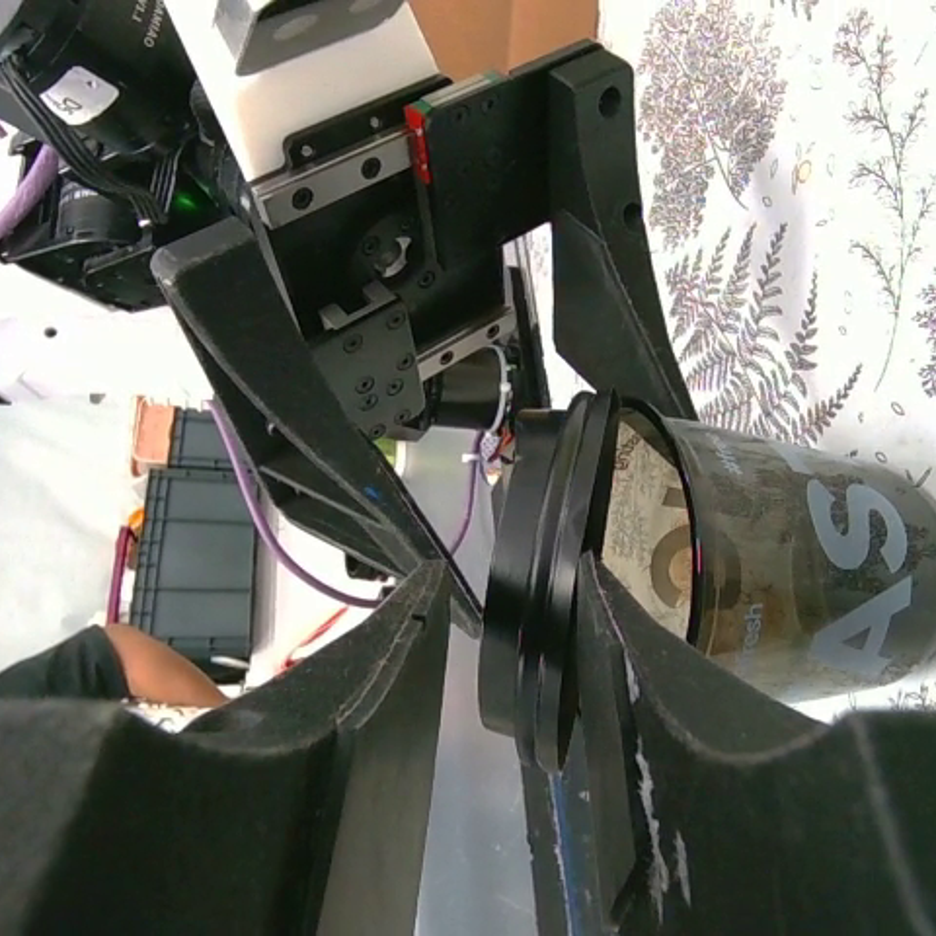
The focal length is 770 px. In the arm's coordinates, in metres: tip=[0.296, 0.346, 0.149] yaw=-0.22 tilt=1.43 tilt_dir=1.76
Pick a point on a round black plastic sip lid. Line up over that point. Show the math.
Round black plastic sip lid: at (564, 449)
Going straight down, the gripper lands at: (692, 584)
Gap right in the image ≈ 0.004 m
Gap up in the image ≈ 0.025 m
Image right, in the arm's axes = (cos(yaw), sin(yaw)) = (cos(-0.22), sin(-0.22)) = (0.976, -0.218)
Image up, in the arm's axes = (-sin(yaw), cos(yaw)) = (0.218, 0.976)
Move = gap right × image right + gap up × image up = 0.004 × (0.976, -0.218) + 0.025 × (0.218, 0.976) = (0.009, 0.024) m
New position = tip + move = (0.296, 0.346) + (0.009, 0.024) = (0.305, 0.370) m
Distance to move = √(0.009² + 0.024²) = 0.026 m
Lined up already (within 0.02 m)? 0.026 ≥ 0.02, so no
